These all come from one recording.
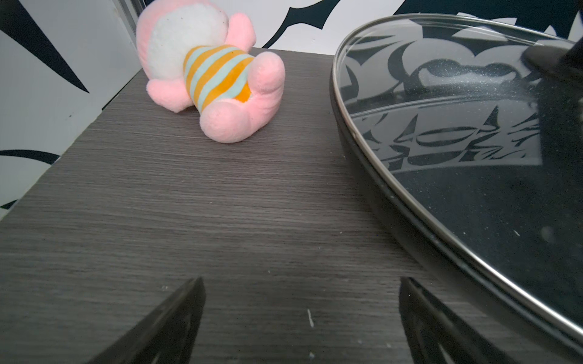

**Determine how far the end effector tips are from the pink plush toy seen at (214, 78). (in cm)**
18.1 cm.

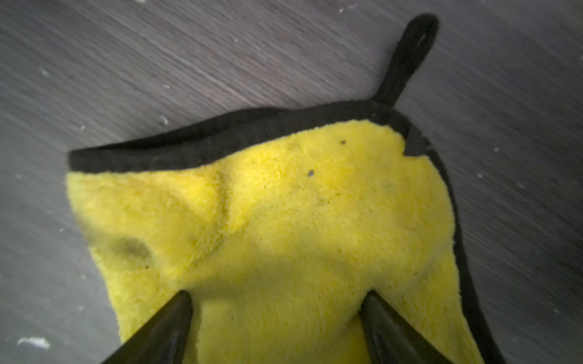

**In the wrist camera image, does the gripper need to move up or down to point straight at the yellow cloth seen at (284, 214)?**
Up.

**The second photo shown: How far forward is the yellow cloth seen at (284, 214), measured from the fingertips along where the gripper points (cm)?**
0.9 cm.

